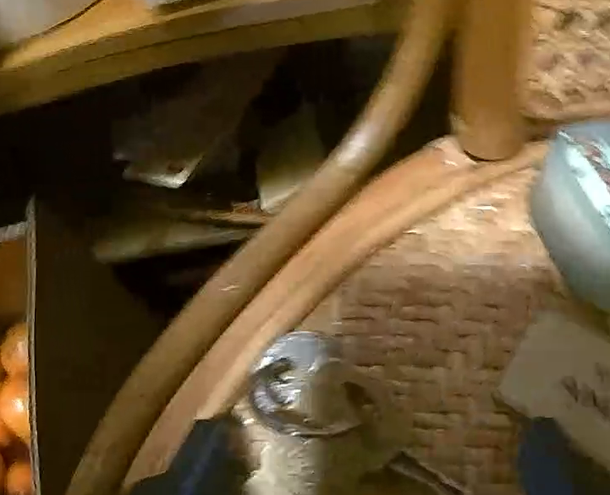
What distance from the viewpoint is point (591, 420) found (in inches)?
4.30

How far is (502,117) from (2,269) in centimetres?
34.5

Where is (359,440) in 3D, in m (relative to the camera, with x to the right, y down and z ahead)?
(0.013, 0.047, 0.121)

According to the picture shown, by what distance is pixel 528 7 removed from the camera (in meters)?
0.115

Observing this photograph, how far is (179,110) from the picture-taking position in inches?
14.73

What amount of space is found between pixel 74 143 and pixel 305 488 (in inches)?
13.30

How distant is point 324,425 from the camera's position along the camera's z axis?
12.2cm

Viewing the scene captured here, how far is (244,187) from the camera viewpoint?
16.29 inches

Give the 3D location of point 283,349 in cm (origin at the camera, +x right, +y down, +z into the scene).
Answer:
(-0.6, 2.6, 13.5)

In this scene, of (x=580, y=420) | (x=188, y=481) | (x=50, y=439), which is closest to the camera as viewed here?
(x=188, y=481)

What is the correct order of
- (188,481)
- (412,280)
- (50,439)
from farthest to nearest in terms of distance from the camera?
(50,439), (412,280), (188,481)

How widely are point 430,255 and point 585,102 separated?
7.3 centimetres

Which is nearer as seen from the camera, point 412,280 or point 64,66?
point 412,280

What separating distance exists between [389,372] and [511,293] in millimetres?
41

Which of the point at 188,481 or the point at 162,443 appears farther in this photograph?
the point at 162,443

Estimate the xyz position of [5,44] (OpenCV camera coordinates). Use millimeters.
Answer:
(-131, -89, 185)

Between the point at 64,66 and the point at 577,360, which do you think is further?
the point at 64,66

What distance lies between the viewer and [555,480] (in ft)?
0.253

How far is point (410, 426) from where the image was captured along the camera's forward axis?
122 millimetres

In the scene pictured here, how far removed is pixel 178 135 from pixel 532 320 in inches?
11.64

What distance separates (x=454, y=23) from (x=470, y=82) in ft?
0.064

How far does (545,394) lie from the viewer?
117 mm

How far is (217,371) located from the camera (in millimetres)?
133
